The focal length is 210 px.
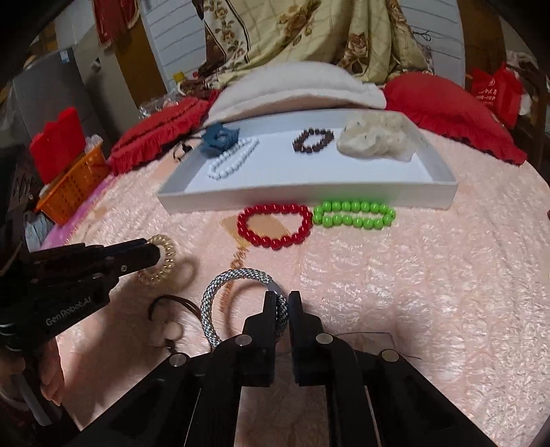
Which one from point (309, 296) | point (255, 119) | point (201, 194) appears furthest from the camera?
point (255, 119)

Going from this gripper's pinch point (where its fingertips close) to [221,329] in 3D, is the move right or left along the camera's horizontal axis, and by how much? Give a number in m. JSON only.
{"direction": "left", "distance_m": 0.041}

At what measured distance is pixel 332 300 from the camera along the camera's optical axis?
14.0 cm

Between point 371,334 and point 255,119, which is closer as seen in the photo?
point 371,334

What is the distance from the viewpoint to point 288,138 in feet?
1.034

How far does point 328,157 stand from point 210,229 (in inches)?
6.75

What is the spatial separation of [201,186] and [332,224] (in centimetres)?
18.9

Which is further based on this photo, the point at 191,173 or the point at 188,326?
the point at 191,173

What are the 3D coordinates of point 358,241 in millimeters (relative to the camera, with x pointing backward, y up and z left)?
(-166, 2, -68)

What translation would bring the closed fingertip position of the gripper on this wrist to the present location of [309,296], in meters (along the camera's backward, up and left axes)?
(-0.017, -0.001, -0.022)

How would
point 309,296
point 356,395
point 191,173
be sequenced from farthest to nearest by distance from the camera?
point 191,173
point 309,296
point 356,395

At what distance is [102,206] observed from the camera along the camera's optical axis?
1.183 feet

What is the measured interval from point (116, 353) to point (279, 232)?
198mm

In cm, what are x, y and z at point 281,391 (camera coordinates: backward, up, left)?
(-10.7, -9.1, -0.3)

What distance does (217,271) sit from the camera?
6.97 inches

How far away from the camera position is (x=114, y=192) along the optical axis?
0.383 meters

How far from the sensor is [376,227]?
16.9 centimetres

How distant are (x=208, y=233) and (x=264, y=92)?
13.73 inches

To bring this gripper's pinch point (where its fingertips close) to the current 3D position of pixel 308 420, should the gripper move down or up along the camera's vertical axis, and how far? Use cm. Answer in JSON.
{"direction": "down", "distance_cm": 6.7}

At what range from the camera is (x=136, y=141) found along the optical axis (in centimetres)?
39.5

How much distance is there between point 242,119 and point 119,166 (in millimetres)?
375

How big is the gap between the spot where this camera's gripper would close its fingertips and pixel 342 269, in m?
0.058

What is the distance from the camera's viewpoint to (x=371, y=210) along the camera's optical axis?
18.2 cm

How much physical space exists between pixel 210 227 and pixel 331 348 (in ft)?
0.587

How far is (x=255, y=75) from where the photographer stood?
398mm

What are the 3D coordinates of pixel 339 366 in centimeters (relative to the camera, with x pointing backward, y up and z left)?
(-6.3, -4.2, -2.2)

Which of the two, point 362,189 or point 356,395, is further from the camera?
point 362,189
